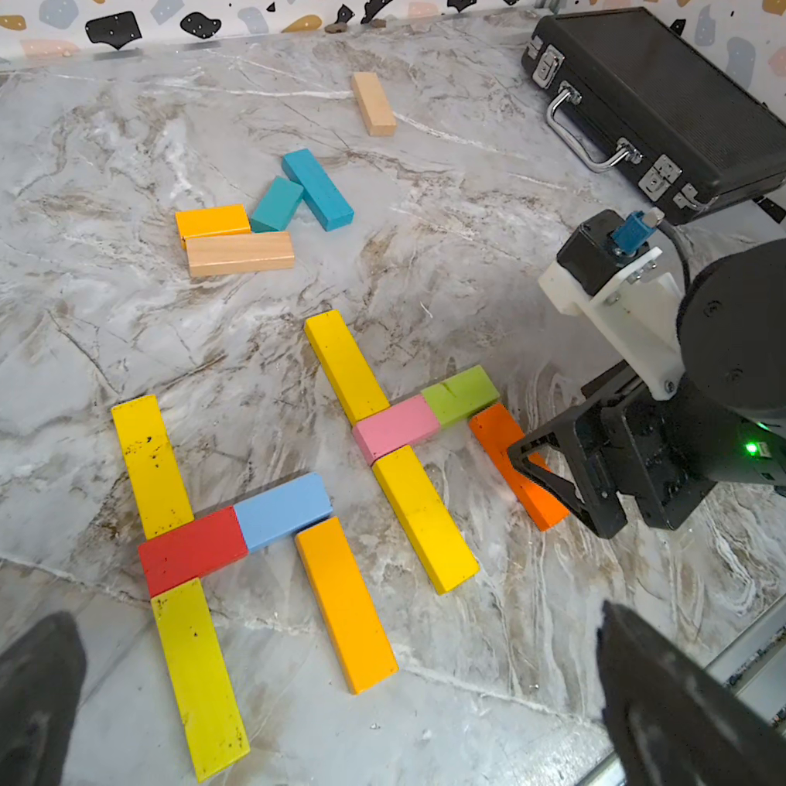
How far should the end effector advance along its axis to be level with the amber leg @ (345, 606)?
About 15.1 centimetres
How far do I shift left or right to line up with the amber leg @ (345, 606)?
0.5 centimetres right
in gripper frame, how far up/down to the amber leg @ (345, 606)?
18.8 centimetres down
